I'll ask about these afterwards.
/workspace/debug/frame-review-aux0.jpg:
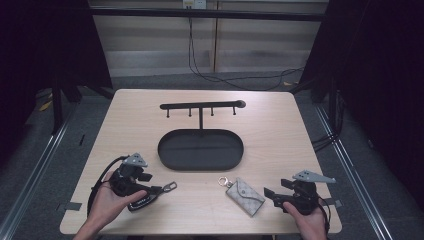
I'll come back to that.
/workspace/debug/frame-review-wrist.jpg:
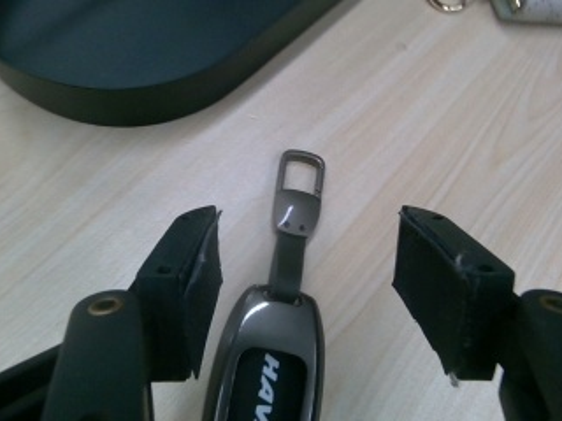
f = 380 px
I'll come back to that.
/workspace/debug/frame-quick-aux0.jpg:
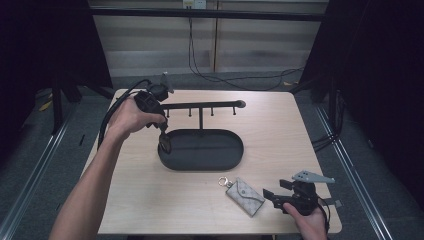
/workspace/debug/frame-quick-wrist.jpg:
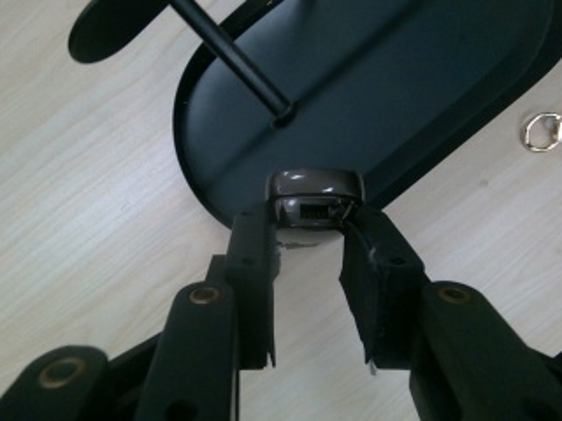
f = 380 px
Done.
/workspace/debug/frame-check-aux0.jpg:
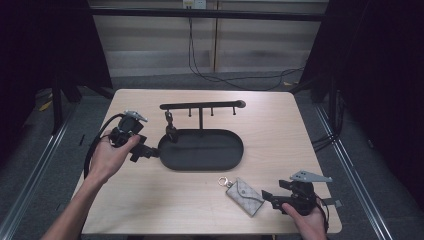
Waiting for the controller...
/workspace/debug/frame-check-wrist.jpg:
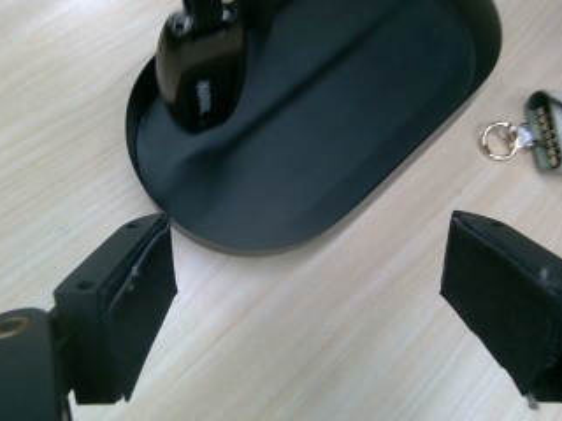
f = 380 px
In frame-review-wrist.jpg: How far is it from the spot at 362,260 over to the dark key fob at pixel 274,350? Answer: 60 mm.
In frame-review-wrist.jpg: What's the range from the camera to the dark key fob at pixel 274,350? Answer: 137 mm.
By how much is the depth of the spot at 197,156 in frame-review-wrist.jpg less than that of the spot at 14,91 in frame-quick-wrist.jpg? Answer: 73 mm.
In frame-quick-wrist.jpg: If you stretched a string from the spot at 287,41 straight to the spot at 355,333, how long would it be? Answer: 217 mm.
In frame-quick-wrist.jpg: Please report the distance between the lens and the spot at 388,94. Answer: 269 mm.
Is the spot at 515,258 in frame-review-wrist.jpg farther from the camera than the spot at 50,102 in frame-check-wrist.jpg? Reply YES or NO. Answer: NO.
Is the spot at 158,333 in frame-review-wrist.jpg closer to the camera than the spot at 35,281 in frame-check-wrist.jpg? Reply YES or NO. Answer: YES.
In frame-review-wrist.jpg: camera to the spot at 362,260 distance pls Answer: 173 mm.
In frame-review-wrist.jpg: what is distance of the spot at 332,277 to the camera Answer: 168 mm.
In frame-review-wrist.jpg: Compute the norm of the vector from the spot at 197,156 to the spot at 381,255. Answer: 96 mm.
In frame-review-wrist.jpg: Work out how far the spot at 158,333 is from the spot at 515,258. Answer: 177 mm.
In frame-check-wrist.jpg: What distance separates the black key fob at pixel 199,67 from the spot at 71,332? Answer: 141 mm.
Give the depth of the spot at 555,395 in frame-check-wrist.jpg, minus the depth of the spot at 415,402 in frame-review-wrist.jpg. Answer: -86 mm.
